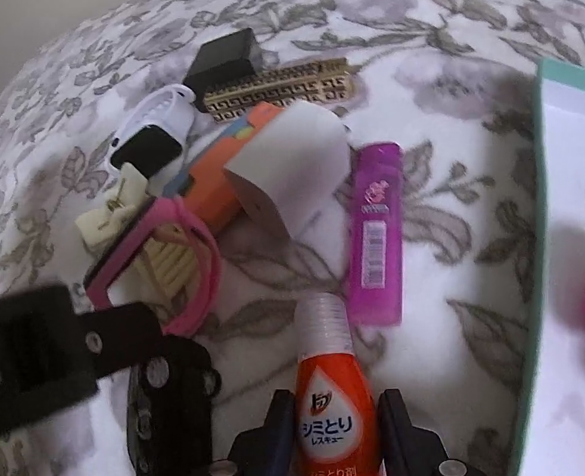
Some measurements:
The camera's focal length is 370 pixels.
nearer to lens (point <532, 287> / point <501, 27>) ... Point <532, 287>
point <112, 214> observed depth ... 13.4 centimeters
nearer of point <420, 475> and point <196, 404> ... Point <420, 475>
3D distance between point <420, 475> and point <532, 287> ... 8.7 centimeters
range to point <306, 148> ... 12.5 centimeters
